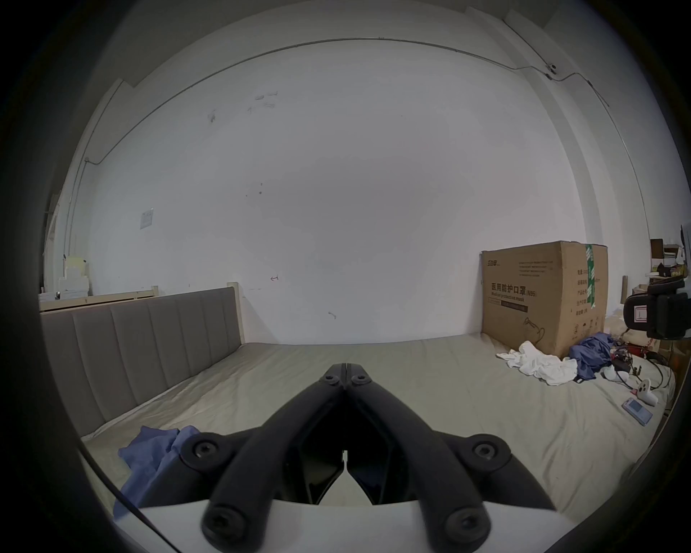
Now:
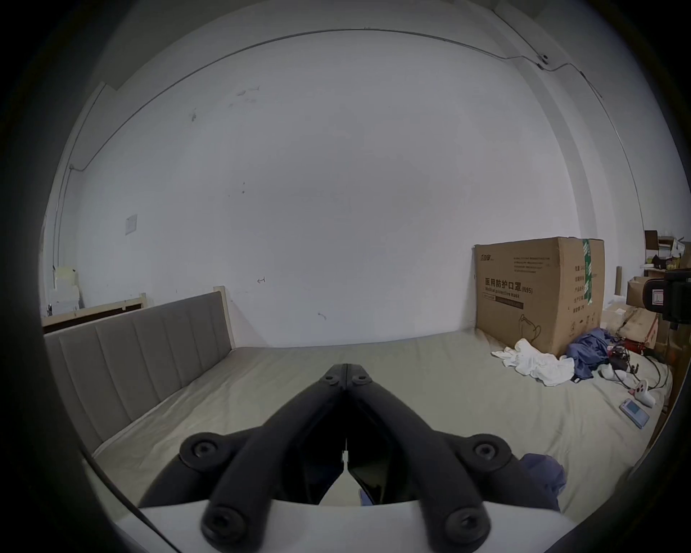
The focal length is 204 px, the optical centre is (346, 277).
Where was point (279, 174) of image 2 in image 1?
[296, 177]
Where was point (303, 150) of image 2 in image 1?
[319, 155]
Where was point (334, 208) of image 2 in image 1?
[347, 212]
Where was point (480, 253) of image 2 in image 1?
[487, 259]
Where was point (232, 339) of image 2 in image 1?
[242, 334]
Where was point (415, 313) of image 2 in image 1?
[422, 316]
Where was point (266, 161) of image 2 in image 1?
[283, 164]
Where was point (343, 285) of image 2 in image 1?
[354, 285]
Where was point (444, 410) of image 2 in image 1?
[448, 404]
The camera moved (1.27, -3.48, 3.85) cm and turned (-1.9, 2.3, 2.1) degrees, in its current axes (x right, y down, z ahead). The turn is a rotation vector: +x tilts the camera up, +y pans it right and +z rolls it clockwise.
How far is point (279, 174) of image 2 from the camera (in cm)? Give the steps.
Match in image 1: (296, 177)
Lens distortion: too large to triangulate
Estimated depth ≈ 105.5 cm
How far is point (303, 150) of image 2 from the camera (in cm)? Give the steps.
Match in image 1: (319, 155)
Lens distortion: too large to triangulate
Estimated depth ≈ 104.1 cm
